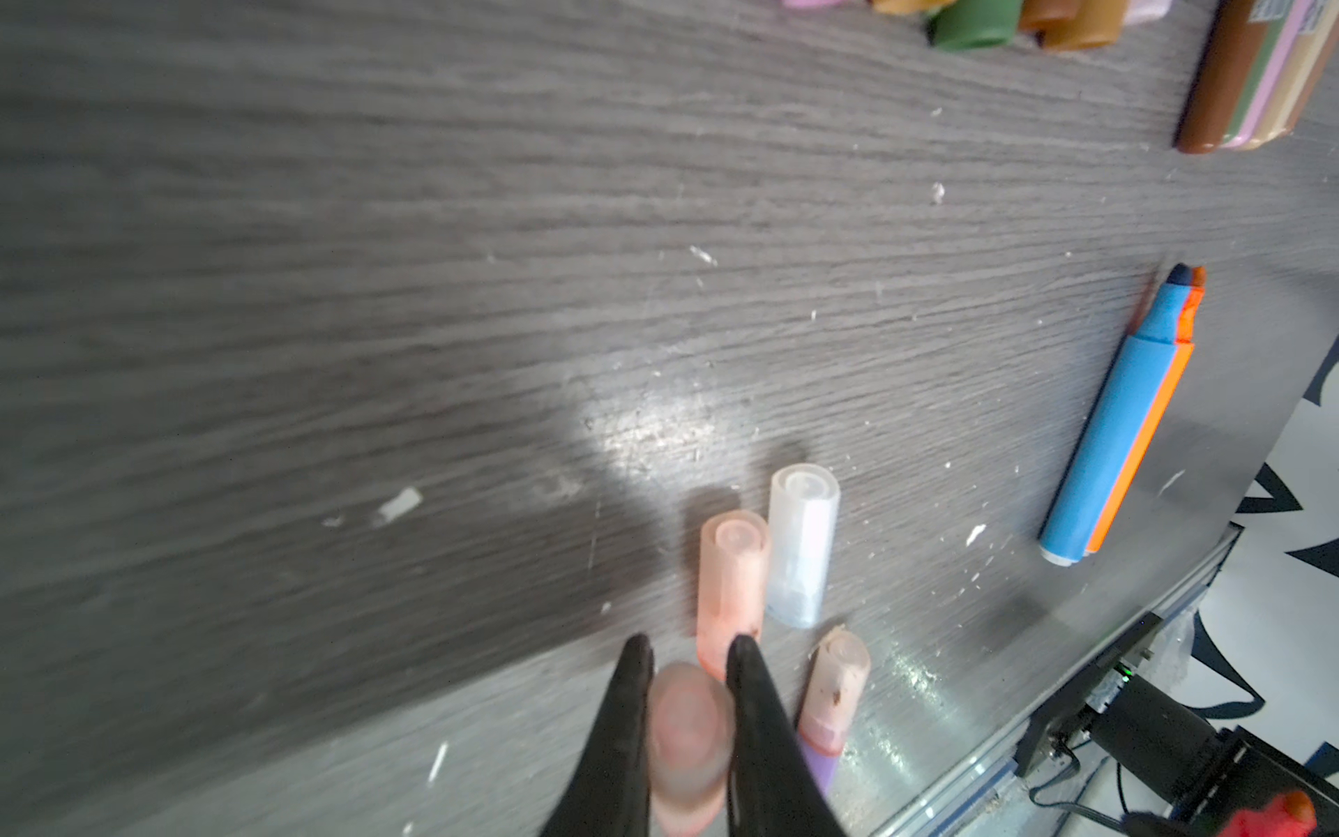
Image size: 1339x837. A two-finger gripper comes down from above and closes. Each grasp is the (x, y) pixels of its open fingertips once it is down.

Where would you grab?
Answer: [[602, 590], [865, 515]]

